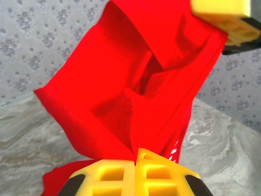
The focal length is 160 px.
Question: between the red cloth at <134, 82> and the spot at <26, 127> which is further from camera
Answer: The spot at <26, 127>.

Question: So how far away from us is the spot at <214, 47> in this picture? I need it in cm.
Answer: About 12.1 centimeters.

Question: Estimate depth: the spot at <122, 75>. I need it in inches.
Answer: About 4.9 inches.

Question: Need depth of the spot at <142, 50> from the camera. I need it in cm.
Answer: About 12.4 centimeters.

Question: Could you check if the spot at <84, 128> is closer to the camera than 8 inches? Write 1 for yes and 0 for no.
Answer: 1

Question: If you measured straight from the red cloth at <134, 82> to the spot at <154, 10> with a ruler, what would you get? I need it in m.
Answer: About 0.055 meters.

